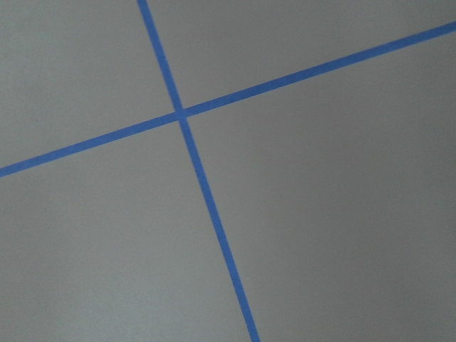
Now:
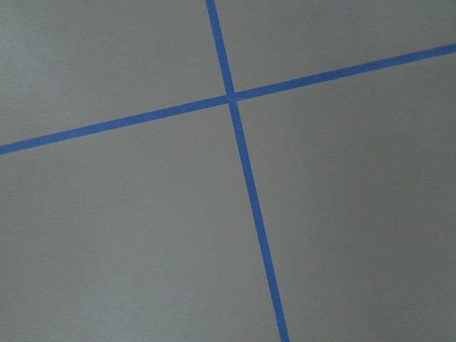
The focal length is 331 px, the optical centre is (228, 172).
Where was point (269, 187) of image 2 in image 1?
[227, 200]
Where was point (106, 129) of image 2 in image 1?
[58, 157]
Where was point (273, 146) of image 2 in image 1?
[228, 159]
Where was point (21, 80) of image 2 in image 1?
out of view
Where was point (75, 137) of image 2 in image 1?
[29, 167]
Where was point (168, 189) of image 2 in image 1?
[127, 212]
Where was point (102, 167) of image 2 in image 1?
[59, 195]
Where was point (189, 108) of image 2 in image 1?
[139, 129]
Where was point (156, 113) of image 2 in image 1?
[106, 137]
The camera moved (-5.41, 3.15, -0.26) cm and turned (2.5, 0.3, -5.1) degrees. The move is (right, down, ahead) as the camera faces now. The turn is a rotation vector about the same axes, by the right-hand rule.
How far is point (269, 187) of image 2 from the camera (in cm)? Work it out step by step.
Same point in image 1: (227, 200)
Lens distortion: small
Without the rotation = (227, 200) rotated by (-2.5, -0.3, 5.1) degrees = (222, 214)
Shift in x = 222 - 269 = -47 px
Pixels from centre = 222 - 228 = -6 px
Depth = (focal length * move right - pixels from centre * move ahead) / shift = (331 * (-5.41) - (-6) * (-0.26)) / (-47) = (-1790.71 - 1.56) / (-47) = -1792.27 / (-47) = 38.1 cm
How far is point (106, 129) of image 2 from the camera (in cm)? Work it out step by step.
Same point in image 1: (58, 157)
Lens distortion: small
Without the rotation = (58, 157) rotated by (-2.5, -0.3, 5.1) degrees = (58, 156)
Shift in x = 58 - 106 = -48 px
Pixels from centre = 58 - 228 = -170 px
Depth = (focal length * move right - pixels from centre * move ahead) / shift = (331 * (-5.41) - (-170) * (-0.26)) / (-48) = (-1790.71 - 44.2) / (-48) = -1834.91 / (-48) = 38.2 cm
